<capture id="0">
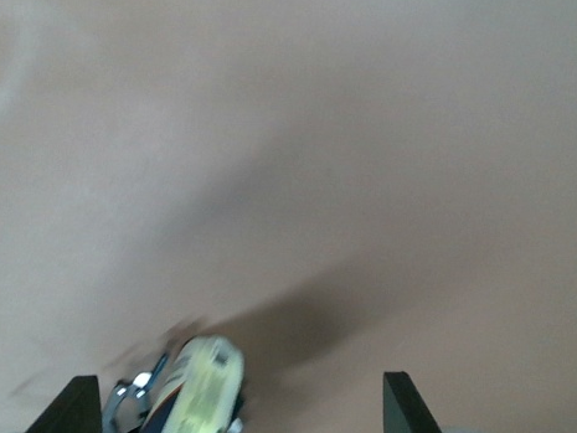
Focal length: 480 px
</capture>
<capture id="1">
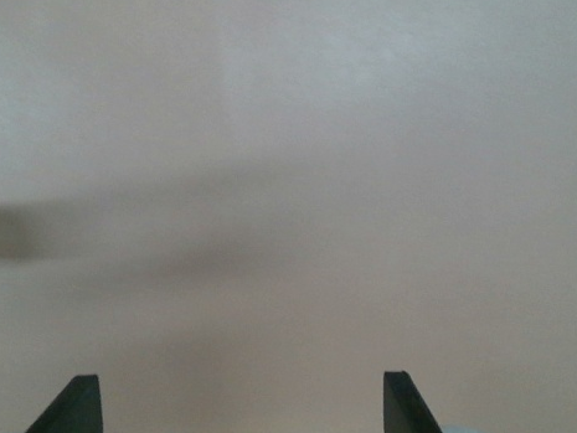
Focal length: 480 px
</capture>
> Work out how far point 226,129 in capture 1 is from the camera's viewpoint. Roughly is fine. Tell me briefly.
It's 59 cm away.
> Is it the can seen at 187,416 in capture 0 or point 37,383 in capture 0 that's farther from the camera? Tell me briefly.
Point 37,383 in capture 0, I'd say.
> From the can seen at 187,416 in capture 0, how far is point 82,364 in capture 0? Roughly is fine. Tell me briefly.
They're about 21 cm apart.
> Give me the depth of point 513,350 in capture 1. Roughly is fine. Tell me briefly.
Looks like 65 cm.
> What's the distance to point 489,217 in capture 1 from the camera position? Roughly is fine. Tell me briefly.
Approximately 61 cm.
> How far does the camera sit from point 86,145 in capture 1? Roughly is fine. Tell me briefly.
Estimated at 60 cm.
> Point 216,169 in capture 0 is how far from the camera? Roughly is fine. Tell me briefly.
Looks like 45 cm.
